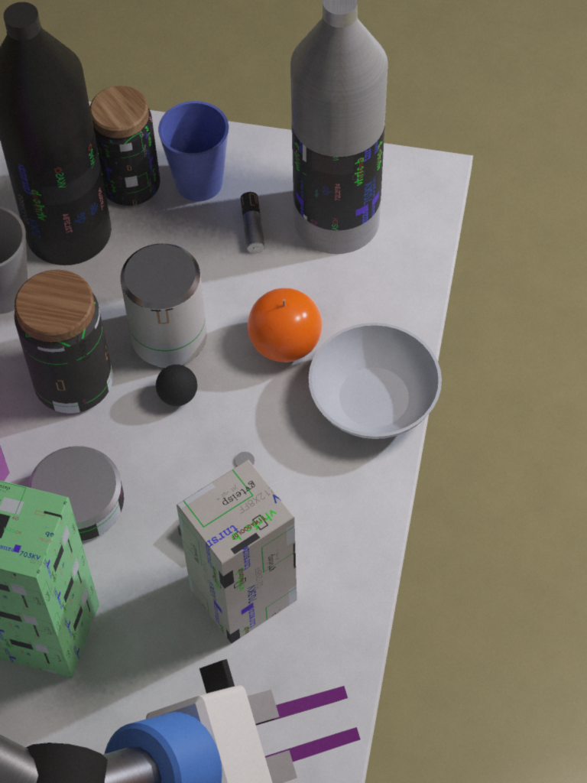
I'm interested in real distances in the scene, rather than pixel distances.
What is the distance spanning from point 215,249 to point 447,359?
709 millimetres

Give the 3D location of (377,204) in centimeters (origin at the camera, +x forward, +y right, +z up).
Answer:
(163.1, 8.4, 18.5)

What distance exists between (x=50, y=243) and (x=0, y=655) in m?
0.423

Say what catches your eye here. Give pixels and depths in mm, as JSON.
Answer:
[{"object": "can", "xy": [164, 304], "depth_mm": 1500}, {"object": "jar", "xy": [63, 341], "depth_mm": 1463}]

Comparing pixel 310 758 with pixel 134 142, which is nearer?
pixel 310 758

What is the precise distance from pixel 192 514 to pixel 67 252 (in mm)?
419

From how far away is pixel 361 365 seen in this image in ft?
5.198

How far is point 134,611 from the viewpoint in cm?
146.4

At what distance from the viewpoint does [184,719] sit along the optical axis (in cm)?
106.4

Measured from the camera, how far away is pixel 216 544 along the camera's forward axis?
131.1 cm

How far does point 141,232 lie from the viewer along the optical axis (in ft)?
5.500

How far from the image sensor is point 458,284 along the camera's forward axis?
7.764 ft

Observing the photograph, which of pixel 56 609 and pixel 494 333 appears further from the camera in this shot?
pixel 494 333

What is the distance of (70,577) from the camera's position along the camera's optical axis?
1.349 metres

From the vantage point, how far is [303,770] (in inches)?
54.64

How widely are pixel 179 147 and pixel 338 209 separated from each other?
199 millimetres

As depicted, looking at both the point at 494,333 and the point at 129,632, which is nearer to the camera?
the point at 129,632

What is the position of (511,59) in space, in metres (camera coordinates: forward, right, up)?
(2.583, 0.343, 0.522)
